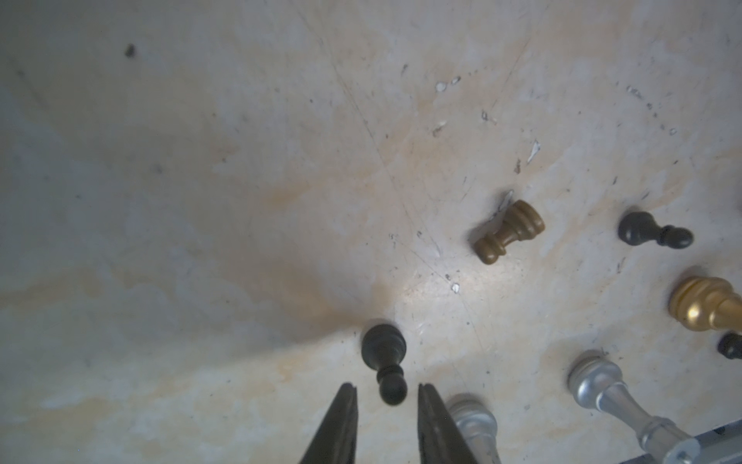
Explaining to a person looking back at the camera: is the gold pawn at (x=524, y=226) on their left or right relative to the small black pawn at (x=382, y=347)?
left
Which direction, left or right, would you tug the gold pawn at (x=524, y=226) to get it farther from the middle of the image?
right
